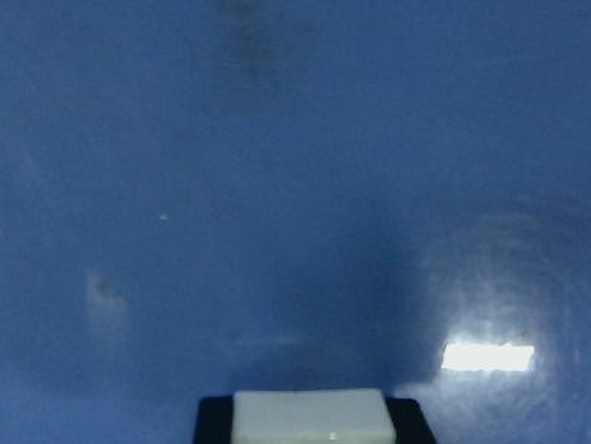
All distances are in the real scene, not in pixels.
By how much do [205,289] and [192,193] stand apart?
22 millimetres

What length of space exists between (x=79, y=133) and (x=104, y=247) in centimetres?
2.6

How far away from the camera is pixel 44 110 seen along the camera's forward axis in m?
0.15

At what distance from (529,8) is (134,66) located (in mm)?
86

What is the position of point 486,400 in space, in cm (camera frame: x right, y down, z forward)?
(4.5, 4.2, 17.0)

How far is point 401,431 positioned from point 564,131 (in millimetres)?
74

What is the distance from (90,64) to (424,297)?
0.297 ft

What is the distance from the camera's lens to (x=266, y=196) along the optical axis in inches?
6.15

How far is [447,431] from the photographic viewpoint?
171 mm

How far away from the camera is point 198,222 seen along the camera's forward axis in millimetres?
156

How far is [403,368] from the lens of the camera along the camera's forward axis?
0.546 feet

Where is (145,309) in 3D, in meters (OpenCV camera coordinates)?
(-0.034, 0.020, 0.159)

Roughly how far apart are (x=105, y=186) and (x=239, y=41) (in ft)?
0.14

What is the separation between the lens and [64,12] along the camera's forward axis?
0.477 ft

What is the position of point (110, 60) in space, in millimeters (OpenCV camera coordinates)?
(-40, -35, 148)

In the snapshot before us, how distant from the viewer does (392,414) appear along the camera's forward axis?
0.483 feet

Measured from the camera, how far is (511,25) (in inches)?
6.03

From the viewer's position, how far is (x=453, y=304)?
165 millimetres
